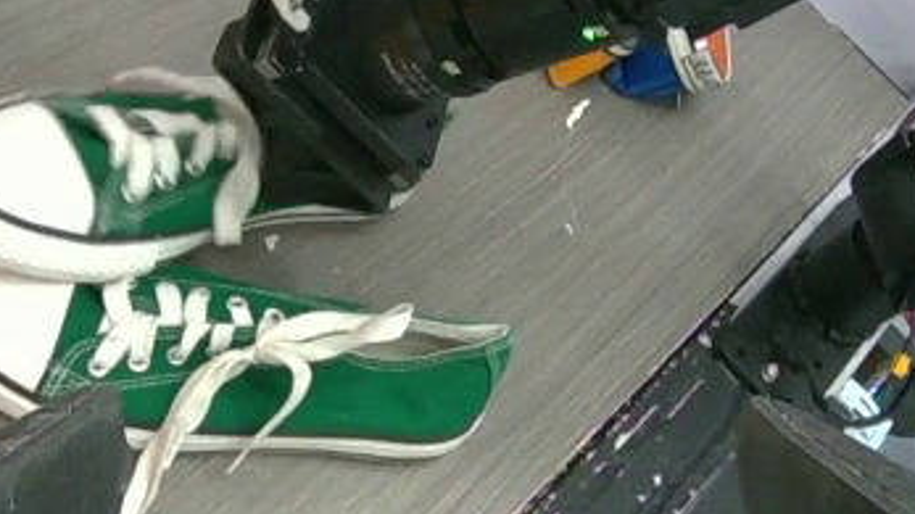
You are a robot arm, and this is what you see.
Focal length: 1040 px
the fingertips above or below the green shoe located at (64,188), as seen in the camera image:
below
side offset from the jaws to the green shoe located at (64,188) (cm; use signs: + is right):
-15.7
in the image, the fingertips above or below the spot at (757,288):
below
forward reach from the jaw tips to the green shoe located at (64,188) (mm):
225
